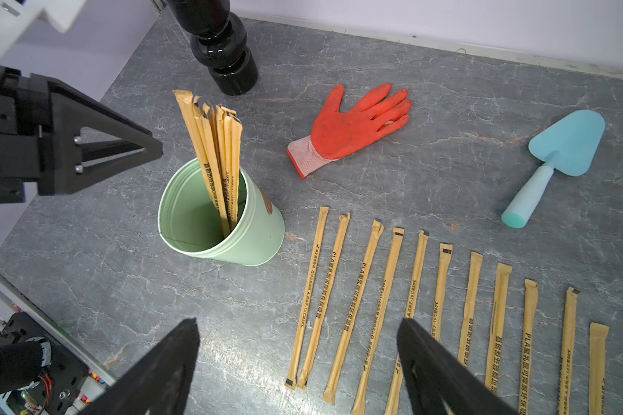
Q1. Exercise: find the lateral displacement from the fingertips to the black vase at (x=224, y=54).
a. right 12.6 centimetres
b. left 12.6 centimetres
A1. b.

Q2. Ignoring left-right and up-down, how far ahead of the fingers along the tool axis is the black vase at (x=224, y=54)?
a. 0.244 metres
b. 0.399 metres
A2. b.

